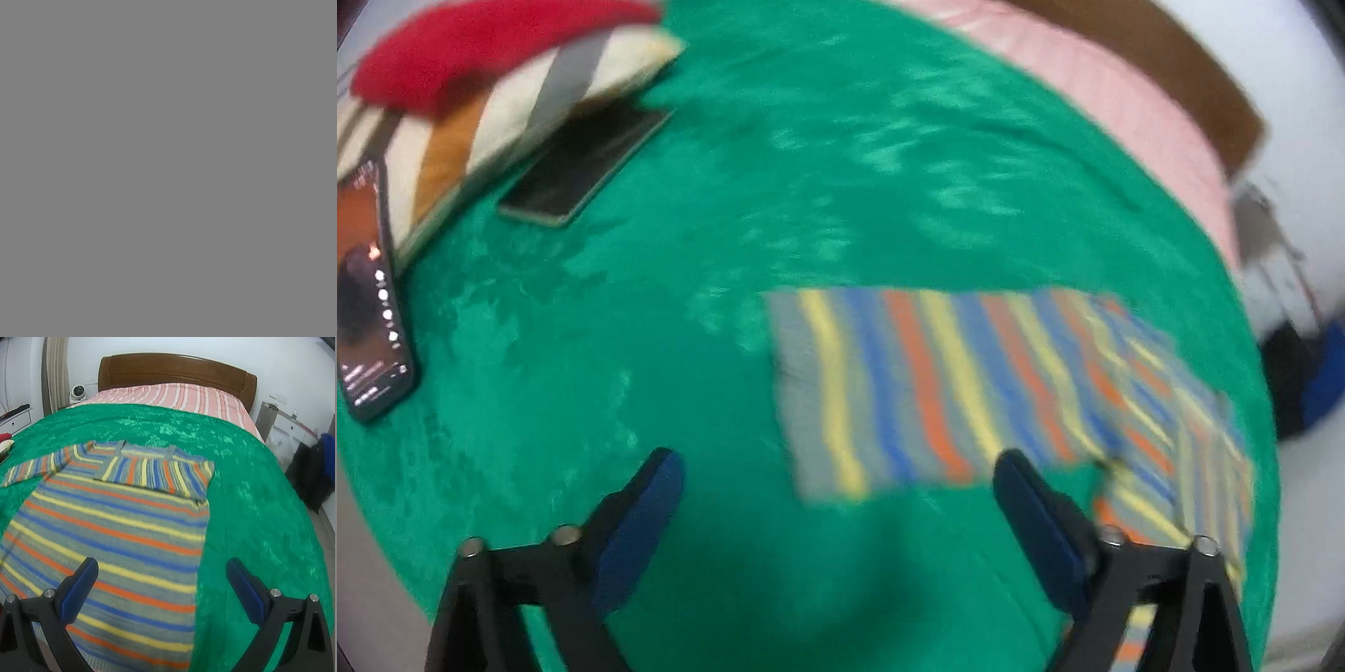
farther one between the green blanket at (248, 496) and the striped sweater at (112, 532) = the green blanket
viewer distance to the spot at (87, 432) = 532 mm
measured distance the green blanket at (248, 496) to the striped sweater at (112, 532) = 322 mm
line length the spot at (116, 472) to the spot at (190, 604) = 306 mm
